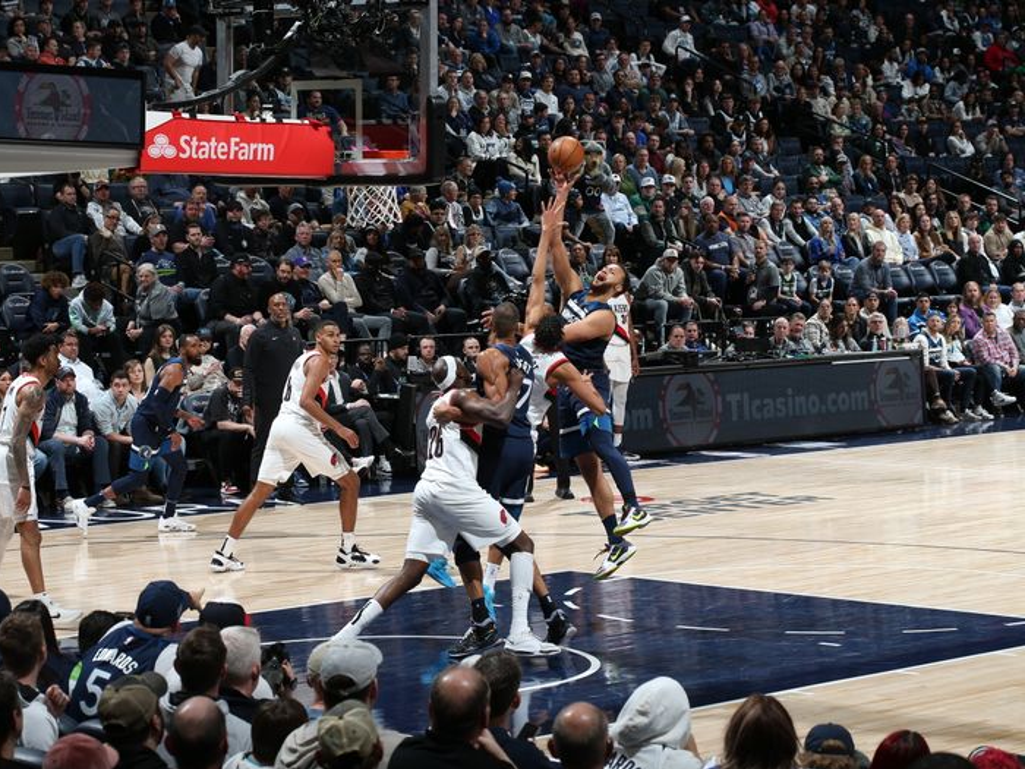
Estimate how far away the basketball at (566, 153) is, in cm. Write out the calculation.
Opposite edges: (566, 135), (566, 175)
Actual span ≈ 27.3 cm
Span in pixels = 175 - 135 = 40 px
Focal length ≈ 1800 px
Distance = focal length · actual span / span in pixels = 1800 · 27.3 / 40 = 1228.5 cm
